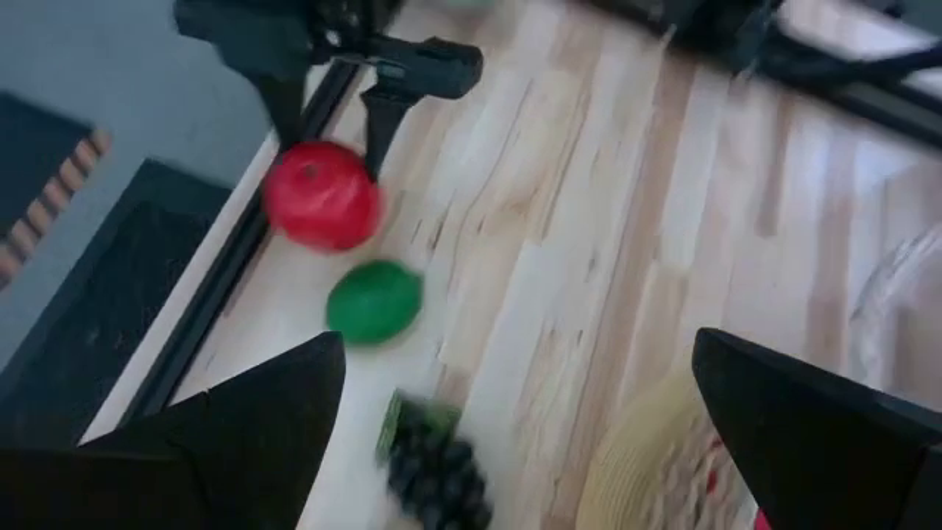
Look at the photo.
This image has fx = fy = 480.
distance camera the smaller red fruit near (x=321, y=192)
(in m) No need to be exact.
~0.33 metres
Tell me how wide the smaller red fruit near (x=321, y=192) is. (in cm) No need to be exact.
~8 centimetres
